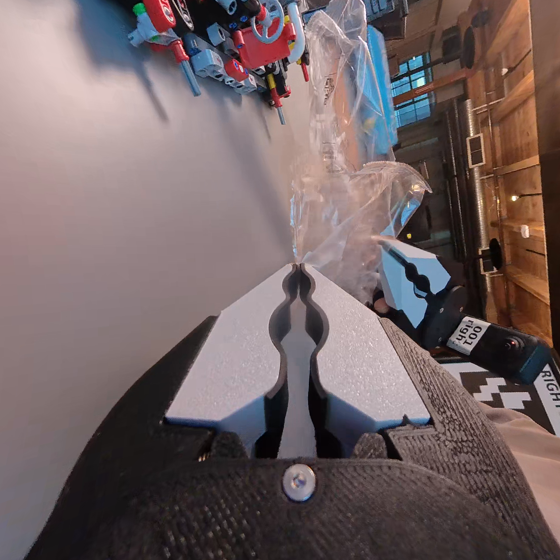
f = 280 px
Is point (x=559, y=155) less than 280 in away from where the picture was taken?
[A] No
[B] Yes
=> [B]
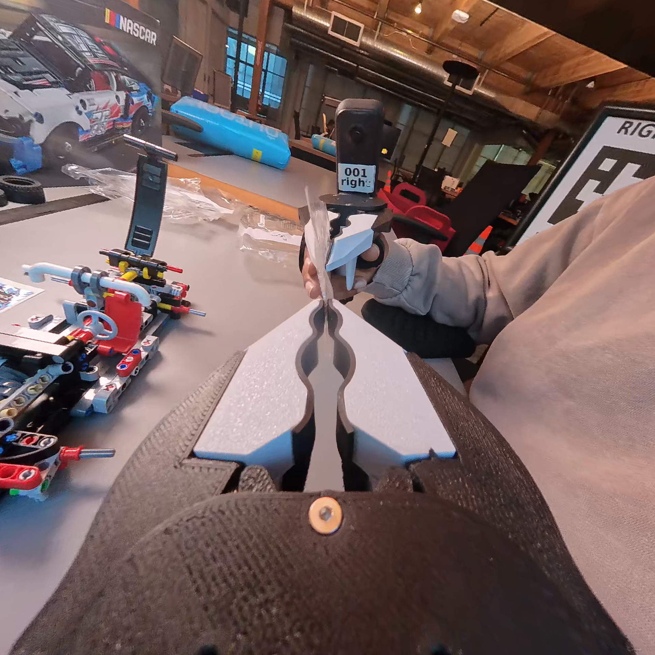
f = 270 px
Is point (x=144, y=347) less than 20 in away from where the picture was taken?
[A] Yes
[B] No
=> [A]
